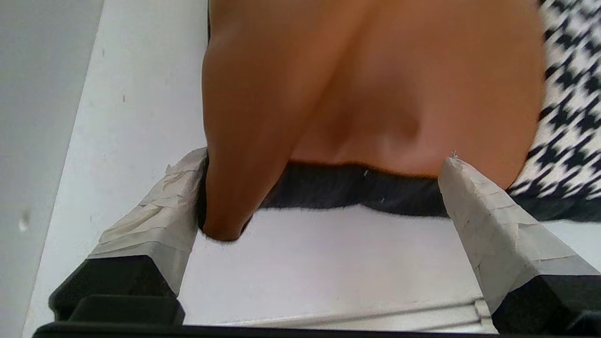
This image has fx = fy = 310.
From the viewpoint of this shot, is the surface at (x=380, y=316) under 20 inches away?
[a] No [b] Yes
[a]
Work out how far the surface at (x=489, y=144) is from the camera's viewpoint.
[a] 3.7 inches [b] 1.7 inches [c] 5.6 inches [d] 2.5 inches
[c]
Which one's nearer, the surface at (x=405, y=42) or the surface at (x=294, y=315)?
[a] the surface at (x=294, y=315) [b] the surface at (x=405, y=42)
[b]
